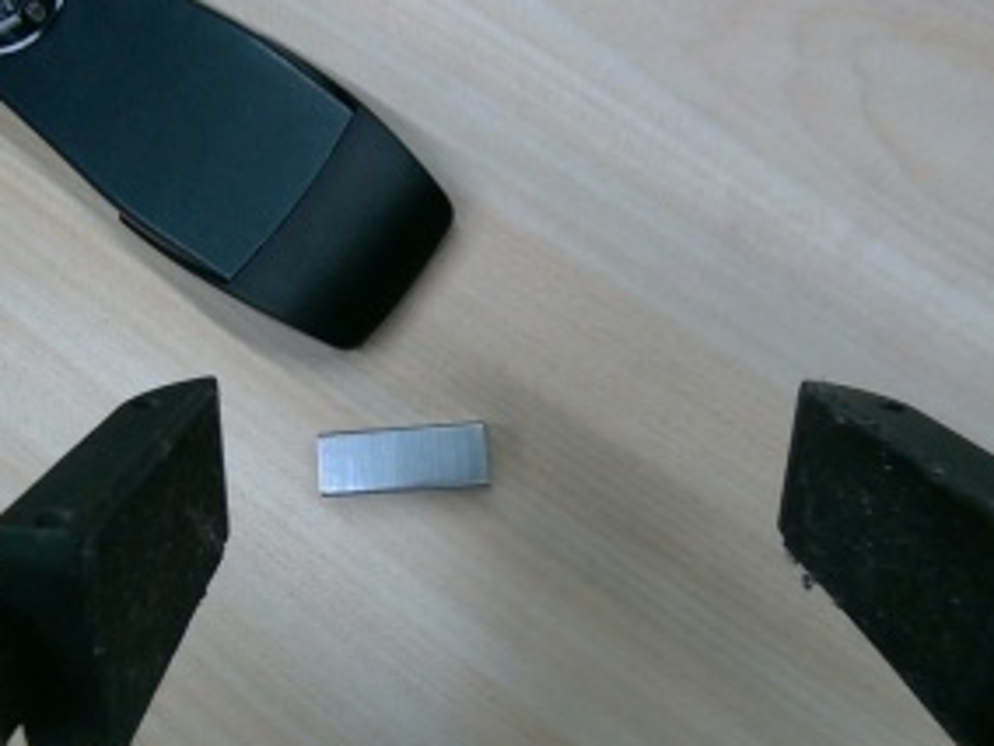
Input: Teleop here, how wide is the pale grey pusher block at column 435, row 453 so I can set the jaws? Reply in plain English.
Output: A gripper closing on the pale grey pusher block at column 435, row 453 needs an opening of about 1.2 cm.
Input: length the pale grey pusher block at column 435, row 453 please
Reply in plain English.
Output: The longest side of the pale grey pusher block at column 435, row 453 is approximately 3.4 cm.
